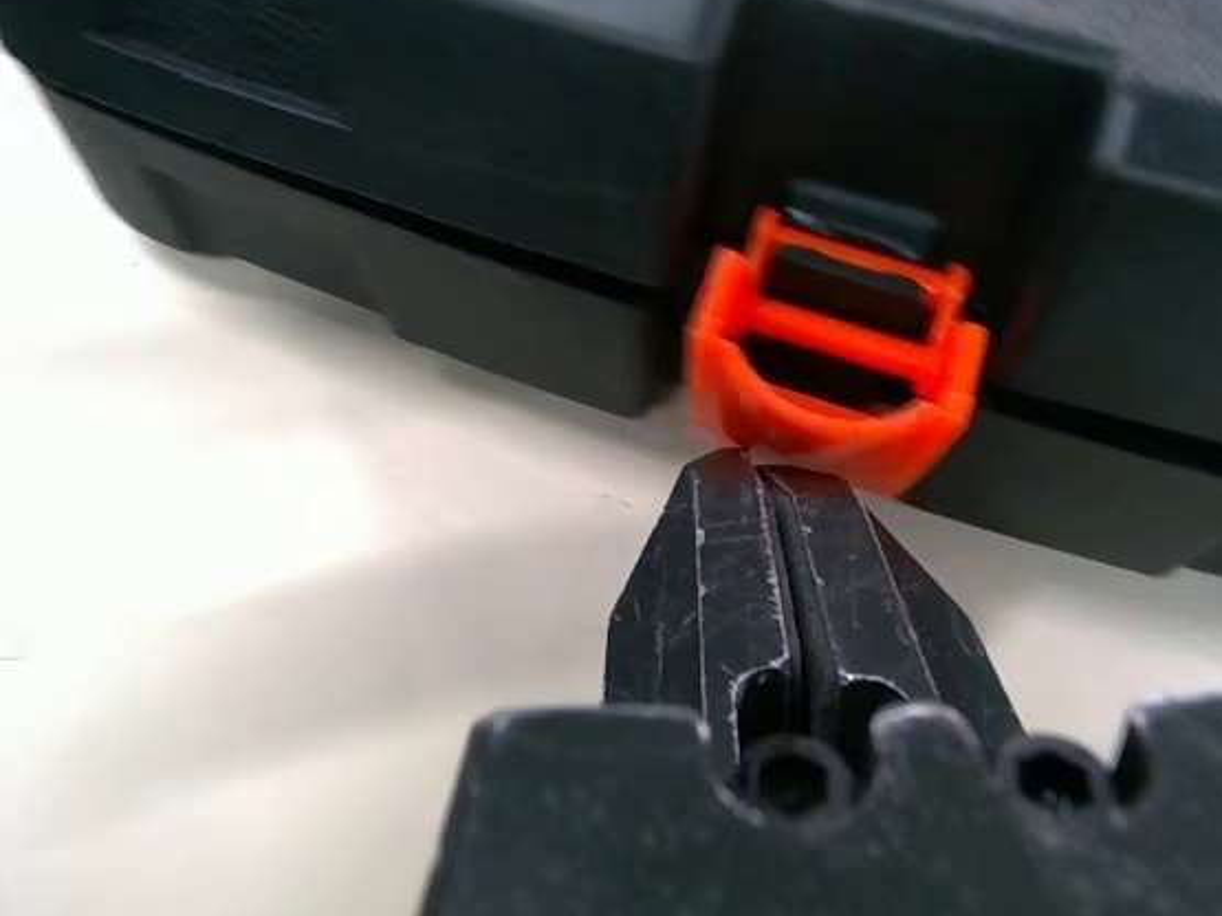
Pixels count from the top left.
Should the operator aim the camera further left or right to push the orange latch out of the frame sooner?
Left.
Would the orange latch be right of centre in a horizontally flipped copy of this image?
No.
